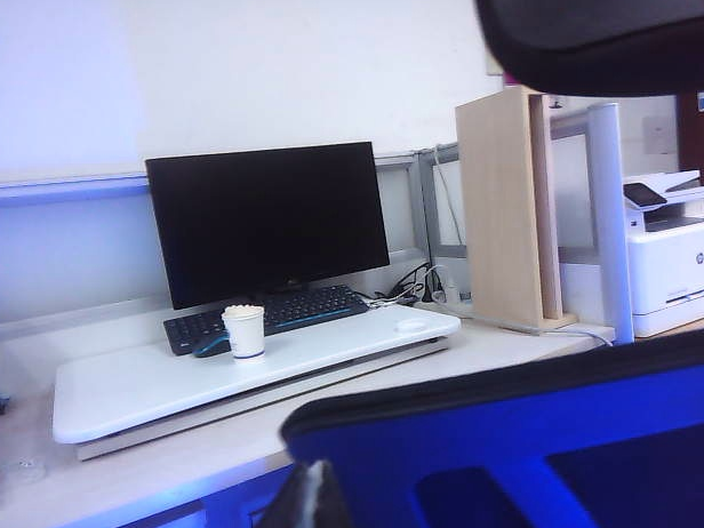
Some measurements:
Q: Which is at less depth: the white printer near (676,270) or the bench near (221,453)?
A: the bench
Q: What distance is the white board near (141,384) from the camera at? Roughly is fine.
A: around 34 inches
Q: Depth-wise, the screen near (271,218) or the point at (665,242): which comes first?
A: the point at (665,242)
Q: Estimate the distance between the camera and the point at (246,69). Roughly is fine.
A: around 49 inches
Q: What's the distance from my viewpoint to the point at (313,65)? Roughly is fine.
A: around 53 inches
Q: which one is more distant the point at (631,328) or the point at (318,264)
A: the point at (318,264)
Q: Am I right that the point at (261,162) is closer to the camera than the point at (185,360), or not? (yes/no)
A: no
